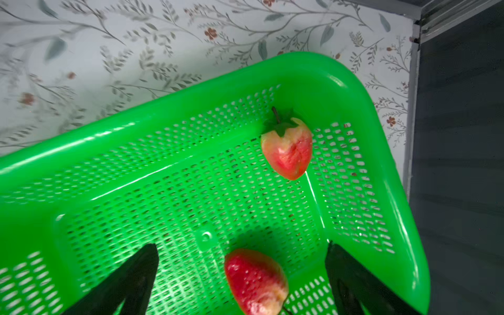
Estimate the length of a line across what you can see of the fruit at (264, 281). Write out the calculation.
True span ≈ 6.5 cm
Endpoints: (228, 281), (287, 281)
Span in the image = 287 − 228 = 59 px
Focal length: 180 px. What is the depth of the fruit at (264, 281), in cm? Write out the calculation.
Depth = focal length × true span ÷ span in the image = 180 × 6.5 ÷ 59 = 19.8 cm
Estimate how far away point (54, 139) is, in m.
0.117
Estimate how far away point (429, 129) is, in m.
0.305
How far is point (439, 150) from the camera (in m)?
0.288
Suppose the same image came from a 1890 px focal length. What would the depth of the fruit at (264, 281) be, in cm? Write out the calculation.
Depth = focal length × true span ÷ span in the image = 1890 × 6.5 ÷ 59 = 208.2 cm
